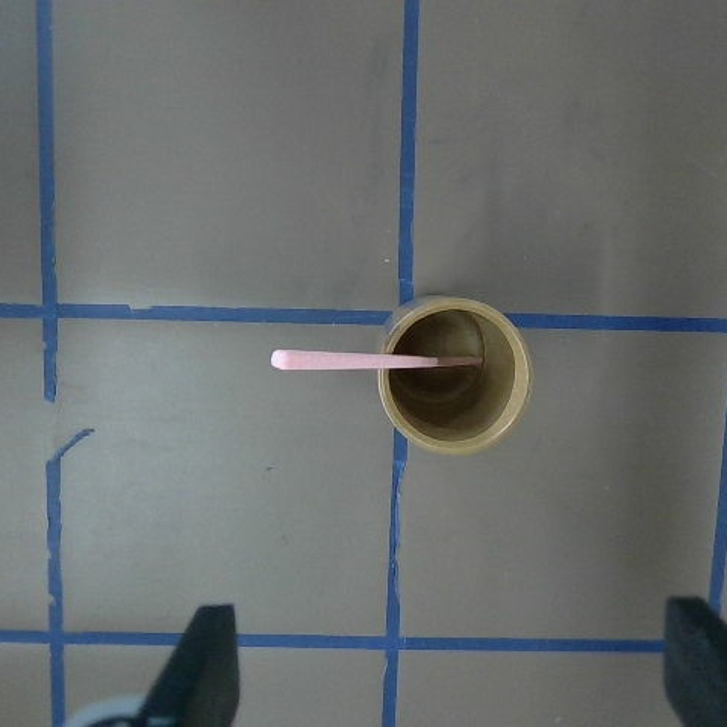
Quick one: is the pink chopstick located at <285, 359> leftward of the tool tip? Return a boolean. True
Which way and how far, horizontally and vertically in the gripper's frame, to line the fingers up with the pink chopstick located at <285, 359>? 57 mm left, 48 mm up.
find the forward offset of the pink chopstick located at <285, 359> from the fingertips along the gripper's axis About 132 mm.
